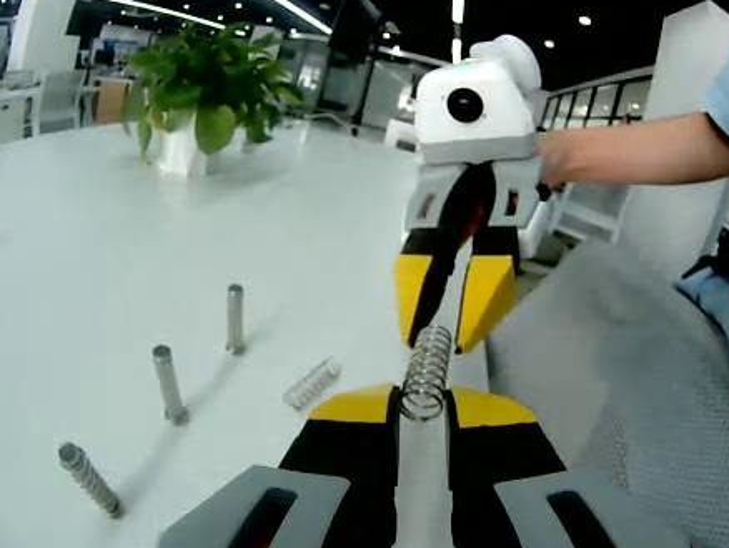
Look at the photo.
<question>Across the image, toward the bare grey metal pin at [175, 412], which way does the spring at [423, 388] need to go? Left or right?
1) right
2) left</question>
<answer>2</answer>
<question>In this photo, with respect to the potted plant at [205, 84], does the spring at [423, 388] appear left or right?
1) right
2) left</question>
<answer>1</answer>
<question>Looking at the potted plant at [205, 84], would the spring at [423, 388] have to come closer to the camera or go farther from it to end up there?
1) farther
2) closer</question>
<answer>1</answer>
<question>Given a 3 centimeters finger opening, is the spring at [423, 388] narrow enough?
1) No
2) Yes</question>
<answer>2</answer>
<question>Against the potted plant at [205, 84] as a reference, what is the depth of the bare grey metal pin at [175, 412] relative to the camera? Pick farther or closer.
1) closer
2) farther</question>
<answer>1</answer>
